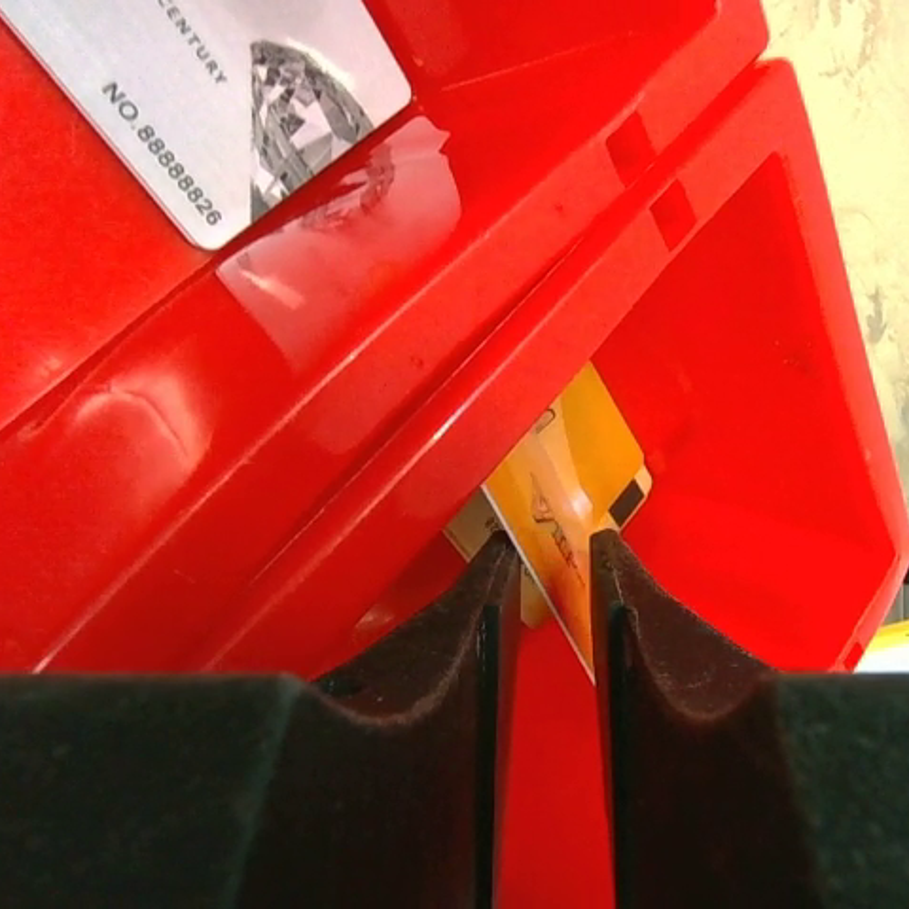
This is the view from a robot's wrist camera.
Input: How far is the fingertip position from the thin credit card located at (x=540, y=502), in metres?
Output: 0.009m
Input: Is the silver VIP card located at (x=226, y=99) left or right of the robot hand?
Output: left
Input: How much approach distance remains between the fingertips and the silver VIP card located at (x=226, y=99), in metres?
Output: 0.047m
